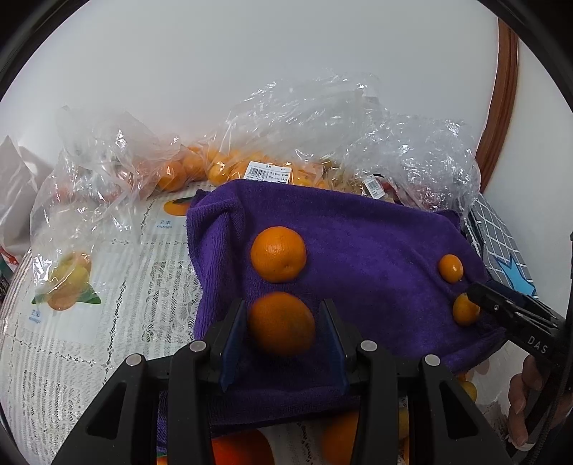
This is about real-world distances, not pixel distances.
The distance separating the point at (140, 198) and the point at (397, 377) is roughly 25.5 cm.
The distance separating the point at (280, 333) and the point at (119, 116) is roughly 25.9 cm.
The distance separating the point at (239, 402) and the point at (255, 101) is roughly 33.3 cm.
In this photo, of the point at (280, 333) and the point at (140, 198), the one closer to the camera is the point at (280, 333).
